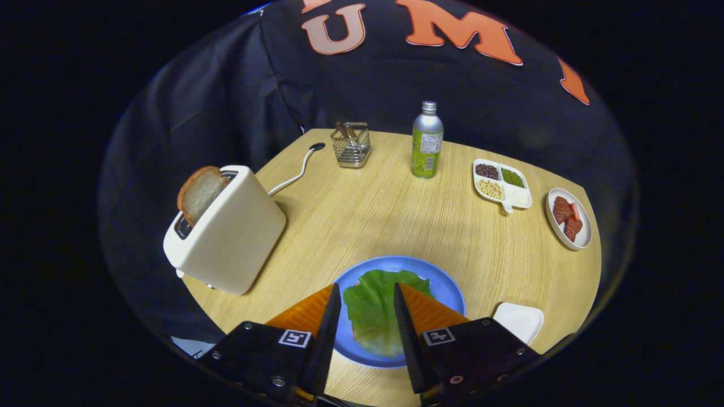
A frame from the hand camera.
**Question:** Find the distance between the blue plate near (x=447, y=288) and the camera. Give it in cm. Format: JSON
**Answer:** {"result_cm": 22.7}

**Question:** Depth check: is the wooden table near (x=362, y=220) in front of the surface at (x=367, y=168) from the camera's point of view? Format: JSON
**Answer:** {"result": true}

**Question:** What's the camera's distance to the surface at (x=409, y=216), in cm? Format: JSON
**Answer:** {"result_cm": 35.2}

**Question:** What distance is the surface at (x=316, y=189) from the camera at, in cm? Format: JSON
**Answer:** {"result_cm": 44.1}

